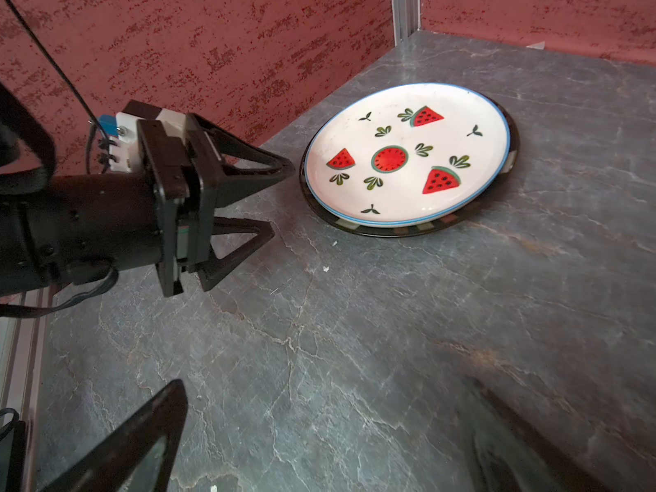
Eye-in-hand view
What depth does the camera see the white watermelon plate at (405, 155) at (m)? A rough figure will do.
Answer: 0.30
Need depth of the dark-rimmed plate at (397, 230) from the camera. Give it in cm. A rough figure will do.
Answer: 25
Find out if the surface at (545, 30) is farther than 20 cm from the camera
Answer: Yes
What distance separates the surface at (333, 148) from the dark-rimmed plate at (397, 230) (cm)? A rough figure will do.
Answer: 15
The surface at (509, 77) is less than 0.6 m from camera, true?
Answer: Yes
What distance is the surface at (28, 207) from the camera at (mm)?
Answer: 127
